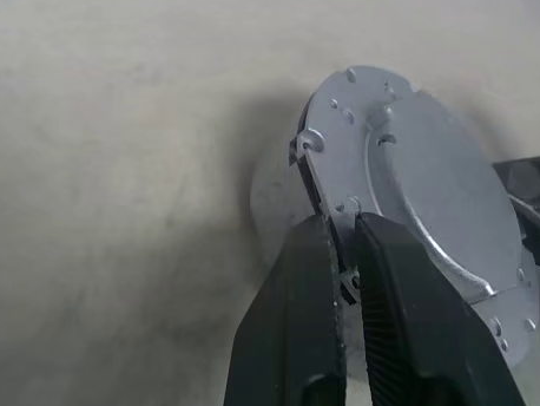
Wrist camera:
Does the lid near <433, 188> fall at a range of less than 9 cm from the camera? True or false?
false
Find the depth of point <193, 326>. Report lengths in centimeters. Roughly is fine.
roughly 11 cm
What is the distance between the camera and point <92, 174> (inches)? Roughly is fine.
roughly 5 in
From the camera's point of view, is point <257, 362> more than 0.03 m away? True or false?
true
